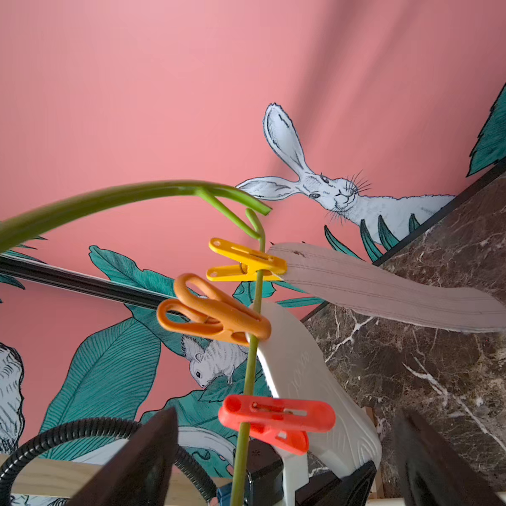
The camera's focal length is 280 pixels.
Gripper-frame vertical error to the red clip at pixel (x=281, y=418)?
Down: 31 mm.

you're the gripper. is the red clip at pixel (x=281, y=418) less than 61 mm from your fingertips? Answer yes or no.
Yes.

